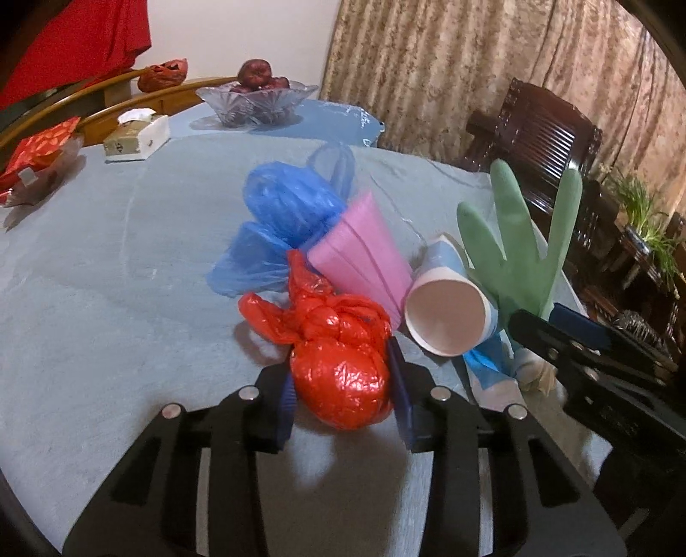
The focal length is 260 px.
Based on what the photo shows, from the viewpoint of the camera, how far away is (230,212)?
22.7 centimetres

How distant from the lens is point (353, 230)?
116 mm

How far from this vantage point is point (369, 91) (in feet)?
5.791

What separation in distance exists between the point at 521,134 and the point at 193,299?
183.1 centimetres

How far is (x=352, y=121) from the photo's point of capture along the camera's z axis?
1.966ft

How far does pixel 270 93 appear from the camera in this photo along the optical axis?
371 mm

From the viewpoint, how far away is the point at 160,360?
12.3 cm

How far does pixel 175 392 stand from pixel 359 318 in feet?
0.358

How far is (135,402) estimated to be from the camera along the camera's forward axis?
0.330 feet

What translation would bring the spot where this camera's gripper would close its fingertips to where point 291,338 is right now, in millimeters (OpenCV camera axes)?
(-25, -8, -13)

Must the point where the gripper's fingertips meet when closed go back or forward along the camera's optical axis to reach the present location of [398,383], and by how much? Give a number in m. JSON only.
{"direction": "back", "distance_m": 0.043}

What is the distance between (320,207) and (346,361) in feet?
0.286

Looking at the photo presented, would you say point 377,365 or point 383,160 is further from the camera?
point 383,160

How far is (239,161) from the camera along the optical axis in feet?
0.989

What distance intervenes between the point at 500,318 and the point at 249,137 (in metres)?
0.408

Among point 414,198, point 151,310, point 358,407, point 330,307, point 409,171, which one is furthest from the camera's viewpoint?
point 409,171

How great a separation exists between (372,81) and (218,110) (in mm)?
1888

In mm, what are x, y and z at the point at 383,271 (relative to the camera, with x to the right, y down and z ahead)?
(19, -5, 131)

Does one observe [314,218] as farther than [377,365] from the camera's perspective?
Yes

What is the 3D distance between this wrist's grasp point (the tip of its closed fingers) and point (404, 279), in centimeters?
5.1

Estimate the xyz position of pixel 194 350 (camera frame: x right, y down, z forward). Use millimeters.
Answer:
(-89, 41, 133)

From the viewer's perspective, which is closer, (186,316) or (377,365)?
(377,365)

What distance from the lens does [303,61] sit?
158.9 cm

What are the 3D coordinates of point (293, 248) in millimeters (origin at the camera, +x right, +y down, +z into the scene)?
(-31, -19, 152)

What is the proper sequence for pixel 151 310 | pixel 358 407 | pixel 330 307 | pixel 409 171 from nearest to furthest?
pixel 358 407 → pixel 330 307 → pixel 151 310 → pixel 409 171

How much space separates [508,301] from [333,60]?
2.541m

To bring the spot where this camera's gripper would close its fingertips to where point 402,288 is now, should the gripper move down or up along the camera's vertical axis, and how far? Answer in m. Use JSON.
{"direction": "up", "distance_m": 0.031}
